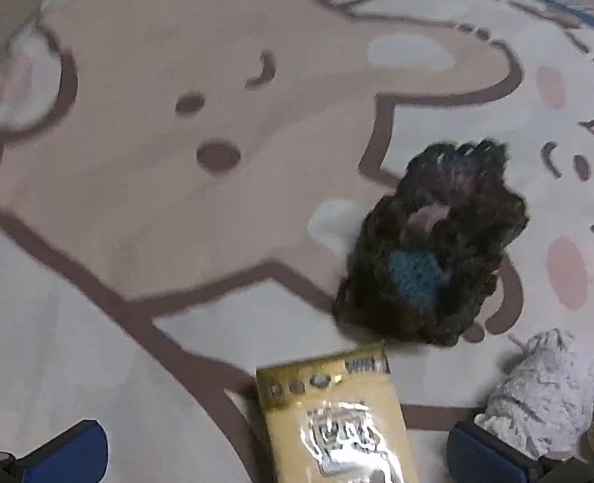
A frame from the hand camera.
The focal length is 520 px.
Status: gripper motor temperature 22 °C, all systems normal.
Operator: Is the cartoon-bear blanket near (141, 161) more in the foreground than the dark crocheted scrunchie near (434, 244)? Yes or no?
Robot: No
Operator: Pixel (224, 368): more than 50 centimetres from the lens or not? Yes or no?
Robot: No
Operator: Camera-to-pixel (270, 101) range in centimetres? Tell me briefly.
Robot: Approximately 31.3 centimetres.
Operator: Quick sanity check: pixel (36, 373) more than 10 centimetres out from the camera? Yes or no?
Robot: Yes
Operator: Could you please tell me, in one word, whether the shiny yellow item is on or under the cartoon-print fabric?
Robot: On
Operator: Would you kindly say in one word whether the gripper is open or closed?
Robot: Open
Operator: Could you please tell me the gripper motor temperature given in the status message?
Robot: 22 °C
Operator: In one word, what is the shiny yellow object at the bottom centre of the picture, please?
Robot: Packet
